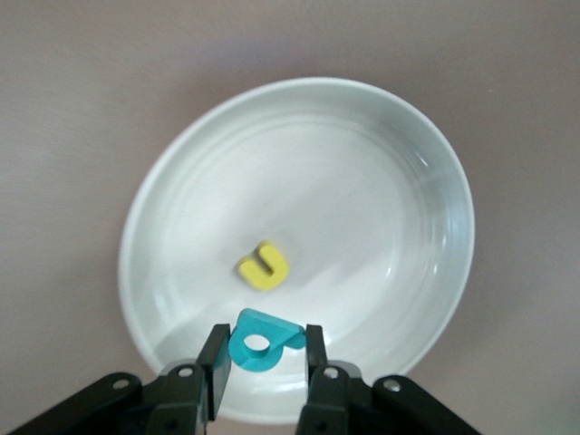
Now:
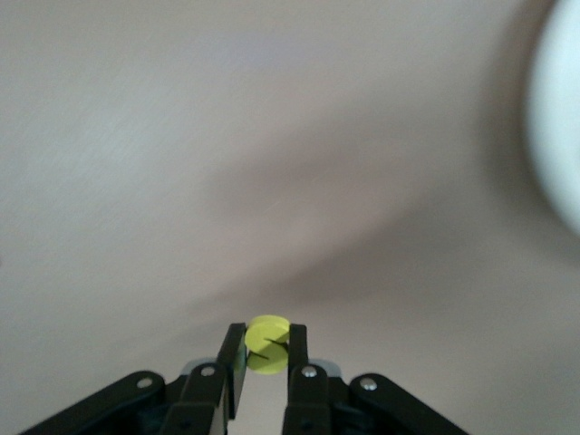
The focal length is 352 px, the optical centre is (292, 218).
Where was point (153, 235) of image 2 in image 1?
out of view
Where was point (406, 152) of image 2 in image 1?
[47, 383]
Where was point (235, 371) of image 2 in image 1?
on the gripper
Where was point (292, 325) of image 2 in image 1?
on the gripper
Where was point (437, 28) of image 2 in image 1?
[30, 270]
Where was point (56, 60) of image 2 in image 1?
out of view
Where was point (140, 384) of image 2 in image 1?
on the gripper
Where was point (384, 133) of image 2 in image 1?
[13, 374]
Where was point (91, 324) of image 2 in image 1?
out of view
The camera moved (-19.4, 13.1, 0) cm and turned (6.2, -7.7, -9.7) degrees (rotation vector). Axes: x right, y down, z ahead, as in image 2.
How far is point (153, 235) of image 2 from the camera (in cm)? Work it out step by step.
Match in image 1: out of view, so can't triangulate
Depth ≈ 20.5 cm
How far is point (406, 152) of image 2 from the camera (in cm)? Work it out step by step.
Match in image 1: (47, 383)
Lens distortion: small
Without the rotation = (47, 383) rotated by (-6.2, 7.7, 9.7) degrees = (76, 376)
Parallax in x = 76 - 406 = -330 px
Pixels from centre = 76 - 292 = -216 px
Depth = (focal length × move right - pixels from centre × move ahead) / parallax = (352 × (-19.4) - (-216) × 0) / (-330) = (-6828.8 - 0) / (-330) = -6828.8 / (-330) = 20.7 cm
